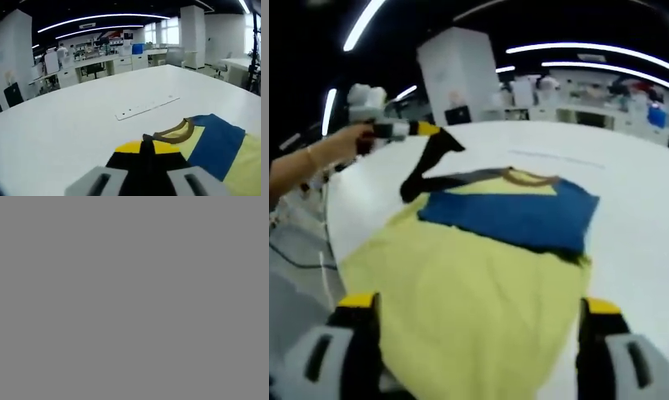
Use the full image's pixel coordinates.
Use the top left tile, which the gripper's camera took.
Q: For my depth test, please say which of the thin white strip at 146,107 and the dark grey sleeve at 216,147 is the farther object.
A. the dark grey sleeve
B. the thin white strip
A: B.
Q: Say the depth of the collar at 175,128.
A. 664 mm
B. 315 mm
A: B.
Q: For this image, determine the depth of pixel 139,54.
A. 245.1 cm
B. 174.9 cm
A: A.
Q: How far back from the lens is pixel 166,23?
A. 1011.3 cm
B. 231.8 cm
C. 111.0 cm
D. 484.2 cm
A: D.
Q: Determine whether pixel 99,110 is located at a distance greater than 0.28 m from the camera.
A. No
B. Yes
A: B.
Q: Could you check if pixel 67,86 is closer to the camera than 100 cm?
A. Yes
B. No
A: B.
